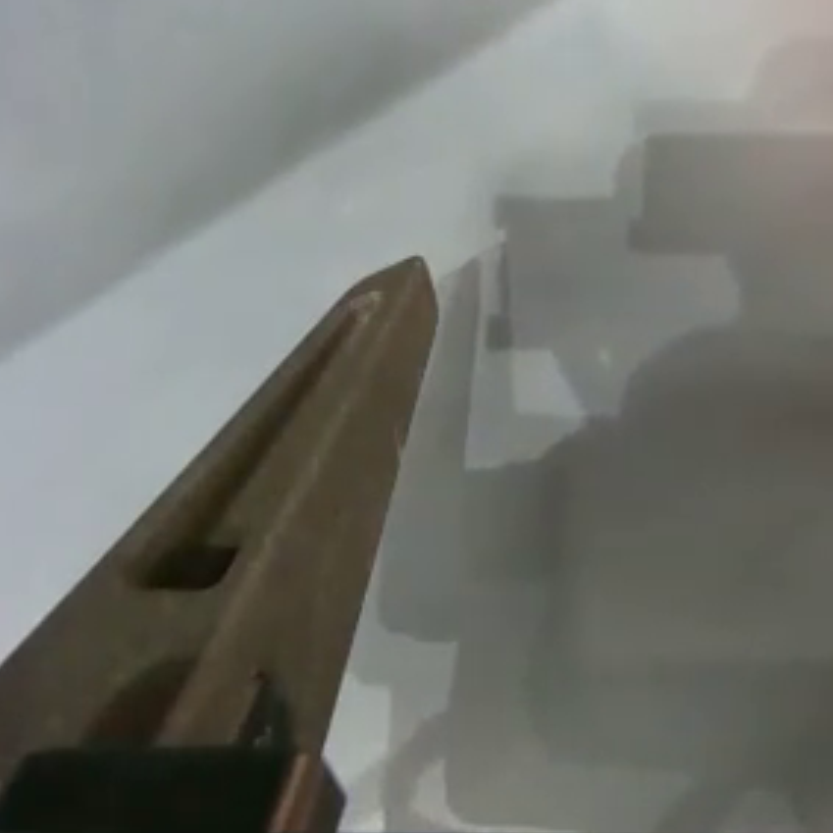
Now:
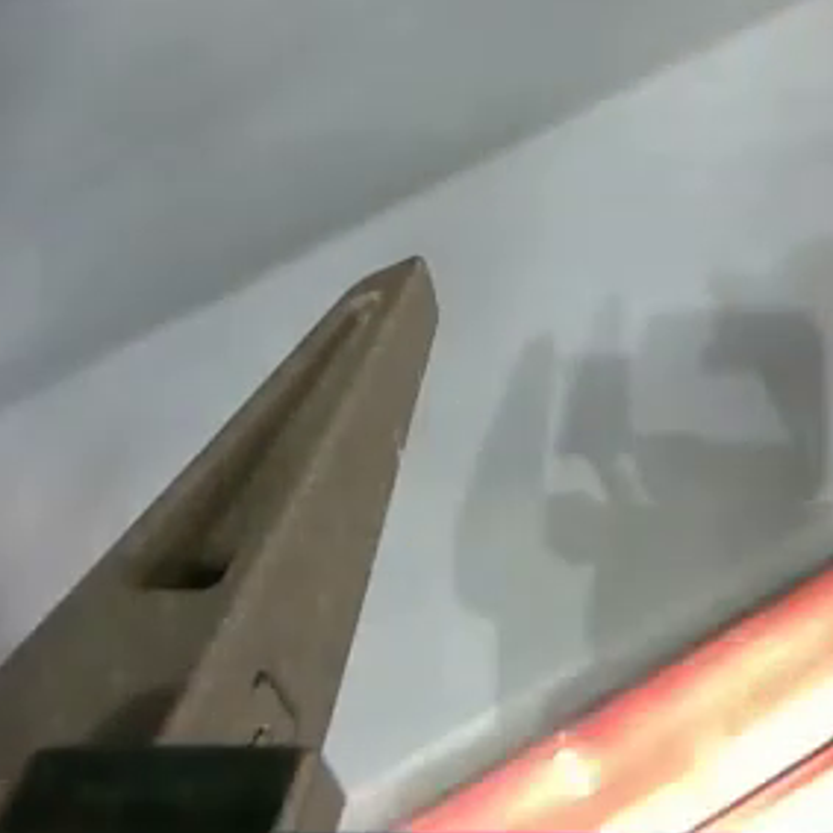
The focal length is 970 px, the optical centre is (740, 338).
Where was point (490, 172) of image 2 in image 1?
[59, 349]
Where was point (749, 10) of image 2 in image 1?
[484, 8]
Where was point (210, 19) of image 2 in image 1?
out of view
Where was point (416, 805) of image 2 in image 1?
out of view
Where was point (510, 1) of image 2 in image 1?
[98, 28]
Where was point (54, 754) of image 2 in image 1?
on the gripper
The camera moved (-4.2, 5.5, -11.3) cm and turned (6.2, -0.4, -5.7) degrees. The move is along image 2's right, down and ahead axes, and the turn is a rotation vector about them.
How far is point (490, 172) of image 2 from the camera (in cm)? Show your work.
In image 1: (59, 349)
Lens distortion: small
Corrected for the turn = (59, 349) rotated by (-6.2, 0.4, 5.7) degrees = (64, 386)
Disparity in x = 64 - 490 = -426 px
Pixels from centre = 64 - 740 = -676 px
Depth = (focal length * move right - pixels from centre * move ahead) / disparity = (970 * (-4.2) - (-676) * (-11.3)) / (-426) = (-4074 - 7638.8) / (-426) = -11712.8 / (-426) = 27.5 cm
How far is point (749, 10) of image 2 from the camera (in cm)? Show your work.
In image 1: (484, 8)
Lens distortion: small
Corrected for the turn = (484, 8) rotated by (-6.2, 0.4, 5.7) degrees = (527, 99)
Disparity in x = 527 - 749 = -222 px
Pixels from centre = 527 - 740 = -213 px
Depth = (focal length * move right - pixels from centre * move ahead) / disparity = (970 * (-4.2) - (-213) * (-11.3)) / (-222) = (-4074 - 2406.9) / (-222) = -6480.9 / (-222) = 29.2 cm
